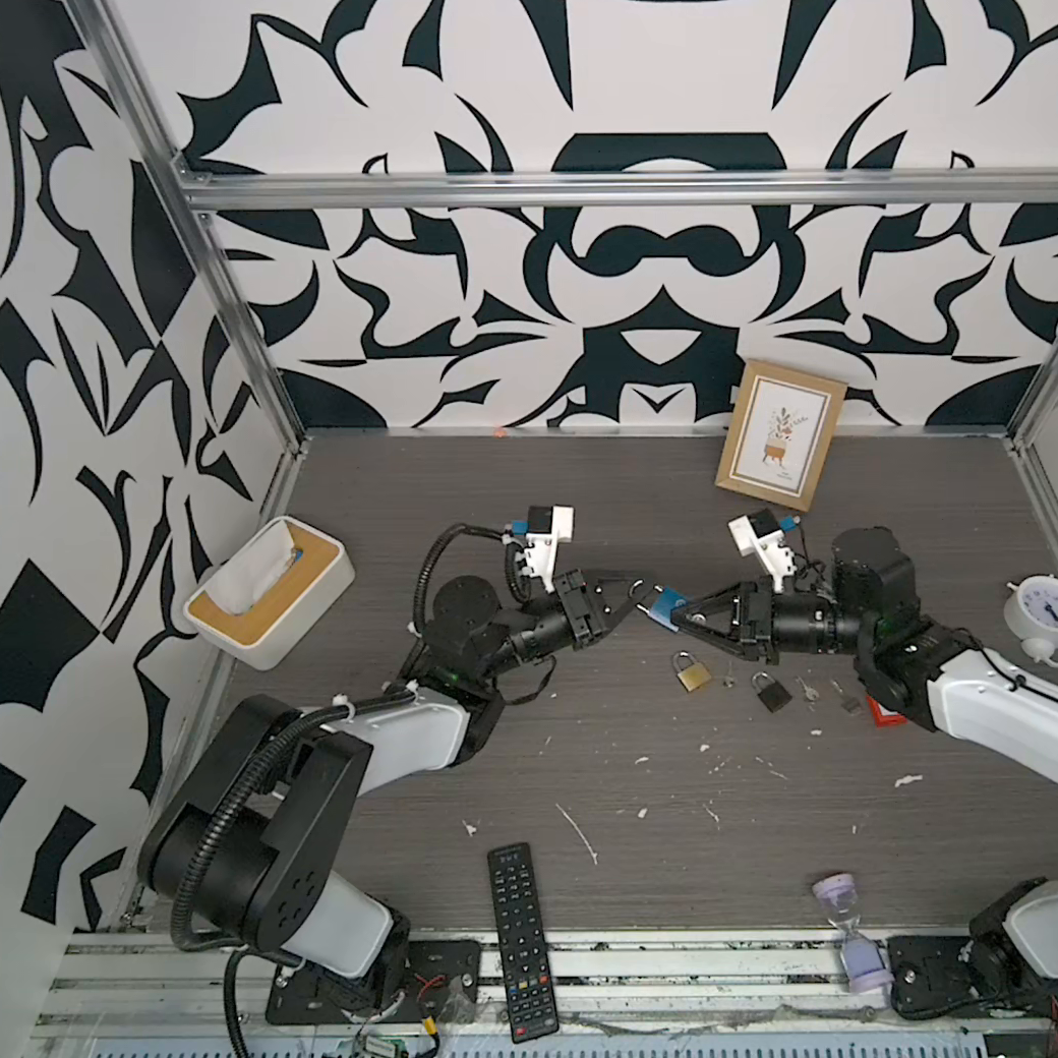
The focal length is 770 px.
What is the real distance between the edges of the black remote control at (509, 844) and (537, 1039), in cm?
17.5
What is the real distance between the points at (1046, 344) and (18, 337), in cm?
129.5
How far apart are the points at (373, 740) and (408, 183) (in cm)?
72.0
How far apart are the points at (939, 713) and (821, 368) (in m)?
0.70
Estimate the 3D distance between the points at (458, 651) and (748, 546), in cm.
30.1
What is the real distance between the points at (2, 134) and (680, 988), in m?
1.02
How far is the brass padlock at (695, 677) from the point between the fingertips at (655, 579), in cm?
24.6
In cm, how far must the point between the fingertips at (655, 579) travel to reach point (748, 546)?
9.8
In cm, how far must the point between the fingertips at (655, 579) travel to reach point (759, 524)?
11.8
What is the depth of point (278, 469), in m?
1.26
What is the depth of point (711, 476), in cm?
116.3
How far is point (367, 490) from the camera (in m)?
1.20
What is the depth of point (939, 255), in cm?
105.3
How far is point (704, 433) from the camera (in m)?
1.29
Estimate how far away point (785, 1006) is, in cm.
74.4
